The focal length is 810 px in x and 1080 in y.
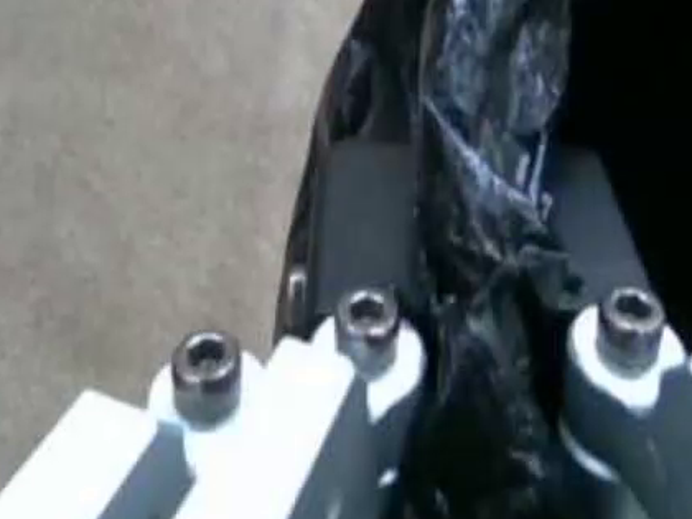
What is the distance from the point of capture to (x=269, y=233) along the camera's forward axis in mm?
532

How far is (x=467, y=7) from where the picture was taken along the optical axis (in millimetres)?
105

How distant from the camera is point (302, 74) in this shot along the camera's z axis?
61.4cm

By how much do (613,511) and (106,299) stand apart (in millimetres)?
417

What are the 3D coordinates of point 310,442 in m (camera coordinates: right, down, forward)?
(-0.003, 0.013, 0.080)

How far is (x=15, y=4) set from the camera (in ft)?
1.85

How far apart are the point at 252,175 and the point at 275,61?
9.5 cm

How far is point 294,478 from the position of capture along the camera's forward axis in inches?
2.99

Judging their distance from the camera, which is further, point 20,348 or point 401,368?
point 20,348

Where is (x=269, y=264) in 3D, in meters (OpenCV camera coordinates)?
(-0.047, 0.001, 0.522)

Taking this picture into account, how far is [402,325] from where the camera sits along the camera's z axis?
0.320 ft

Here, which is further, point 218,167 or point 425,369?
point 218,167

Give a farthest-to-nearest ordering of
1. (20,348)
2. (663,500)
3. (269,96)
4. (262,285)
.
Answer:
(269,96) → (262,285) → (20,348) → (663,500)

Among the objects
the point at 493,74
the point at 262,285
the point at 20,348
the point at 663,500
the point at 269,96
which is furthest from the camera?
the point at 269,96

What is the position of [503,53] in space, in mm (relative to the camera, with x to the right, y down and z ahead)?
(22, -21, 107)

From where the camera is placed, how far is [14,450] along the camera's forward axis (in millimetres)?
418

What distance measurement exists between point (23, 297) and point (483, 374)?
41.4 centimetres

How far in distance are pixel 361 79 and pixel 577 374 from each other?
2.29 inches

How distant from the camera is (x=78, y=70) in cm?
55.2

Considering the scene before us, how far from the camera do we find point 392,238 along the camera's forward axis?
10.6cm

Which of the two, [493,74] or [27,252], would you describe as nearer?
[493,74]

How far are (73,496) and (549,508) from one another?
0.169 feet

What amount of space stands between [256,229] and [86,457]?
453 millimetres
